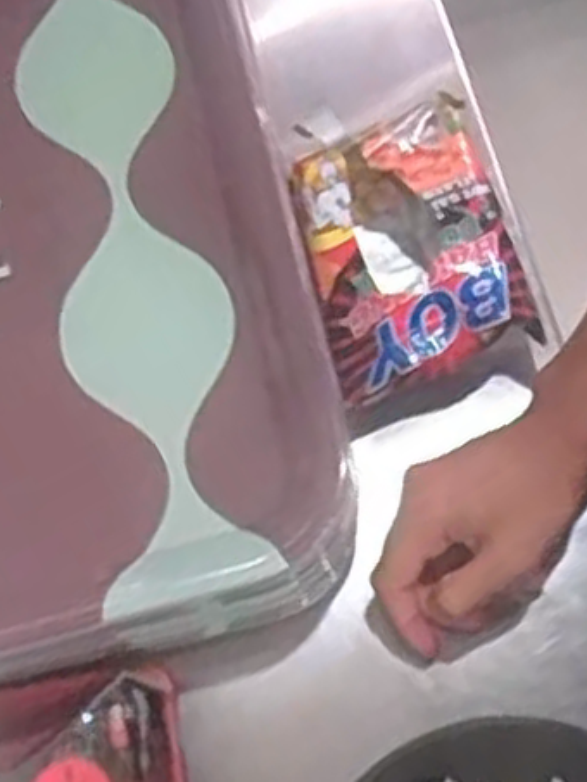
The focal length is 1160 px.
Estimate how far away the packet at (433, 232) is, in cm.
62.4
